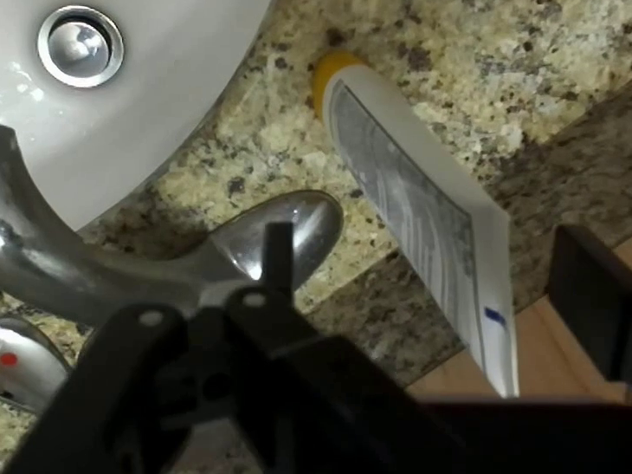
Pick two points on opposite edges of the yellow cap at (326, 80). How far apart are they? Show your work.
True span ≈ 2.4 cm
Opposite edges: (313, 97), (349, 53)
Span in pixels = √((349 − 313)² + (97 − 53)²) = 57 px
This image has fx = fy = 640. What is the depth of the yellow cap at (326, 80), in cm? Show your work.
Depth = focal length × true span ÷ span in pixels = 640 × 2.4 ÷ 57 = 26.9 cm
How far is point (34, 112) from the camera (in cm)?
26.8
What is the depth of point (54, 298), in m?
0.225
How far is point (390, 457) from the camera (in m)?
0.074
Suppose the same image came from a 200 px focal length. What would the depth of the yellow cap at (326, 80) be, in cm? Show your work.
Depth = focal length × true span ÷ span in pixels = 200 × 2.4 ÷ 57 = 8.4 cm
